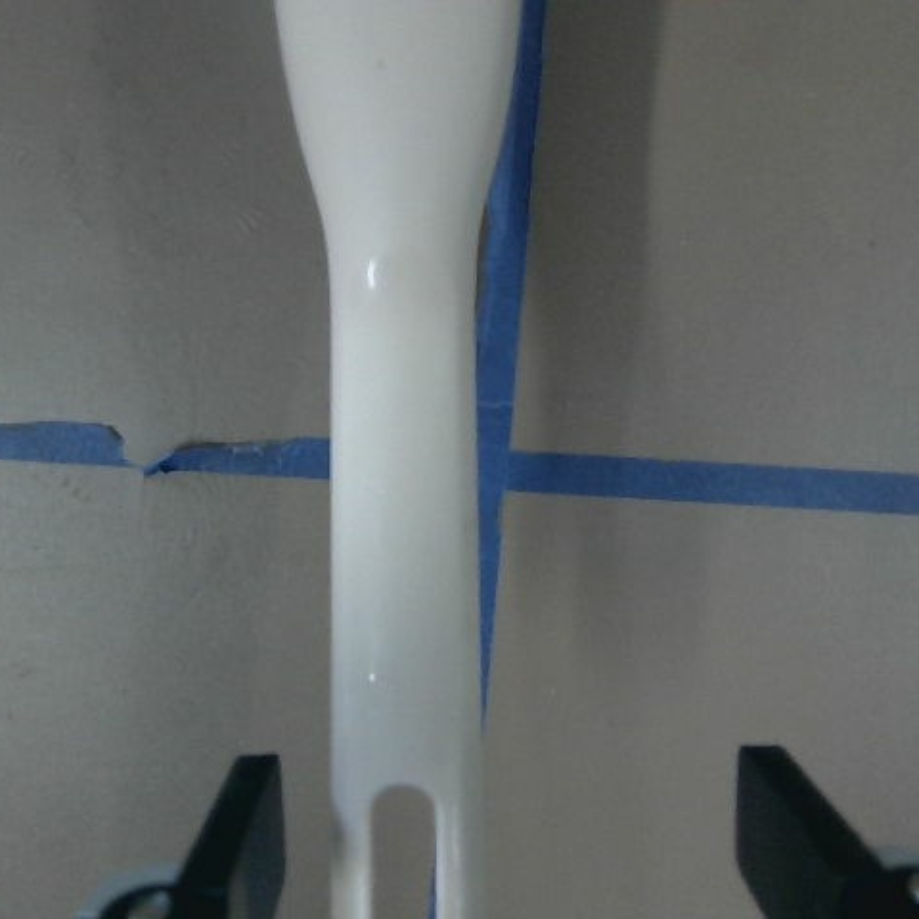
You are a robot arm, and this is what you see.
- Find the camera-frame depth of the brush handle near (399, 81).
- approximately 13.1 cm
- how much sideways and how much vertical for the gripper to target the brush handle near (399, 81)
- left: 1.8 cm, then up: 11.7 cm
